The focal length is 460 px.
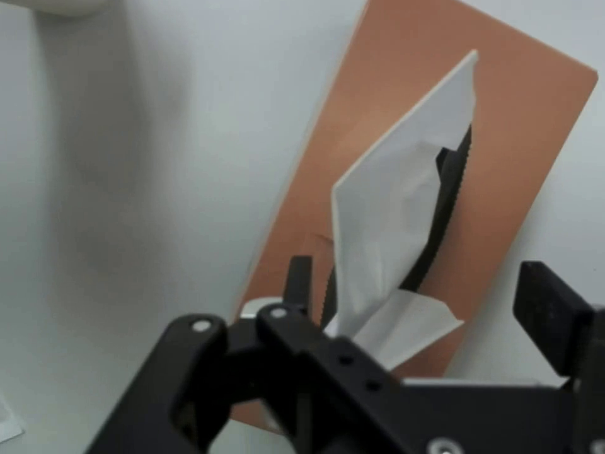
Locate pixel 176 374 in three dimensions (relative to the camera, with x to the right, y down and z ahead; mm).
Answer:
(-25, 30, 96)

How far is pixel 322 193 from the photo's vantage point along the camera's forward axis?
219mm

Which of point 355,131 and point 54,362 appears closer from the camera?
point 355,131

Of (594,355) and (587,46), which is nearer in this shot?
(594,355)

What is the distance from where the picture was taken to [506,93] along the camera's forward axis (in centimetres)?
21.0

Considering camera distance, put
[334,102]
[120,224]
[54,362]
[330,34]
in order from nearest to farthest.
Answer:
[334,102] → [330,34] → [120,224] → [54,362]

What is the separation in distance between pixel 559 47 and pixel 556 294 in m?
0.27

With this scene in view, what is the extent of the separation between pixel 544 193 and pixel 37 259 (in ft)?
1.26

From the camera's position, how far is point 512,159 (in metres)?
0.22

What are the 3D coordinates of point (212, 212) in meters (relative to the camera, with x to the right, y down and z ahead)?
(-0.066, -0.011, 0.347)

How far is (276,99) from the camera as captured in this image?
0.33 metres

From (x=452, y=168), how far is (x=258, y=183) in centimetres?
16.6

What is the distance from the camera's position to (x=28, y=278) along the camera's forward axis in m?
0.35

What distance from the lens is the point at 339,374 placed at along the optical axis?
0.288 feet

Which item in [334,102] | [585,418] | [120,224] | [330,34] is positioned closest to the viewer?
[585,418]

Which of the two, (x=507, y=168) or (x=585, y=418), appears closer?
(x=585, y=418)

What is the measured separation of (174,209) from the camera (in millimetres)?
346

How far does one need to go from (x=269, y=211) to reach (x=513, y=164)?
182mm

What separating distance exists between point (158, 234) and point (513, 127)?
0.25 metres

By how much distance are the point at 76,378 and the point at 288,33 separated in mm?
307

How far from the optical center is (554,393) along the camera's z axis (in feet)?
0.30

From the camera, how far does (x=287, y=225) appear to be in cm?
22.3

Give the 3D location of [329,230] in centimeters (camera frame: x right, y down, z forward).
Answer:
(1.3, 0.2, 22.3)
